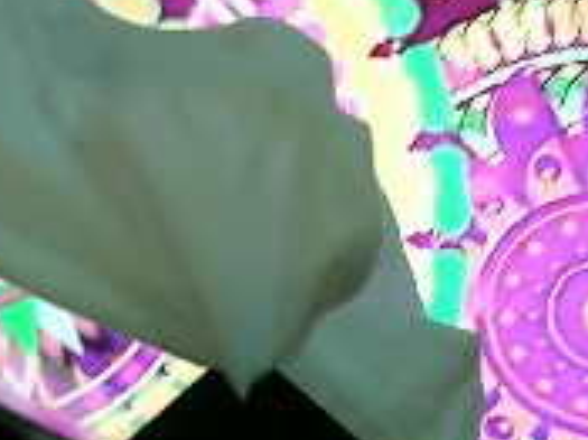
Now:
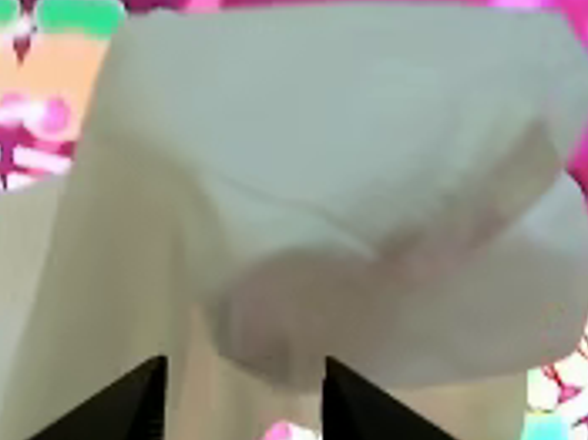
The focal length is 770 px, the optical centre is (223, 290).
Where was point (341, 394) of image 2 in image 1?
on the gripper
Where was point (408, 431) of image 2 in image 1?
on the gripper
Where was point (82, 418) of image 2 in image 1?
on the gripper
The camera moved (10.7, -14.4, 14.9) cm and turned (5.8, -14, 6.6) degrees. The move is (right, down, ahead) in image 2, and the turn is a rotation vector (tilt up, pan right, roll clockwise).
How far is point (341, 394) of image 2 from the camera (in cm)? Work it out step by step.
In image 1: it moves with the camera, so can't triangulate
Depth ≈ 14.4 cm
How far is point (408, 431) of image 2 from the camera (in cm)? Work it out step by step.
In image 1: it moves with the camera, so can't triangulate
Depth ≈ 12.7 cm
